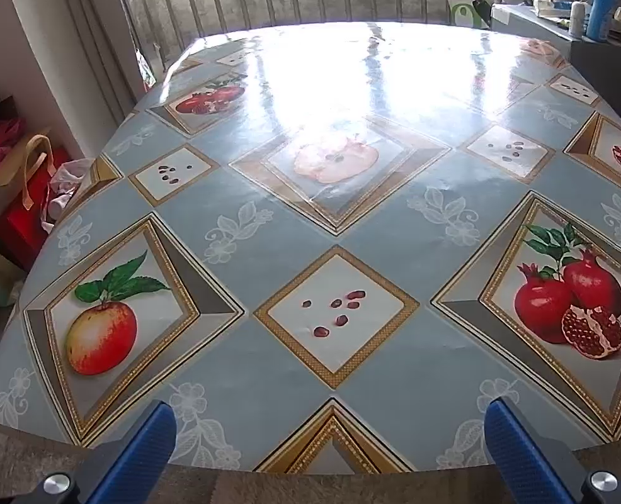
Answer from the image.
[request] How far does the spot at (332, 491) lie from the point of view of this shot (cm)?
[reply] 17.1 cm
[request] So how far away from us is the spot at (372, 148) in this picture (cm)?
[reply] 31.7 cm
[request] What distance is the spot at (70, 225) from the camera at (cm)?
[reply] 31.1 cm
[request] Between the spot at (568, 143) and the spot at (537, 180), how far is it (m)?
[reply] 0.088 m
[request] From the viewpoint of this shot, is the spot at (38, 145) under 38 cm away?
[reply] no
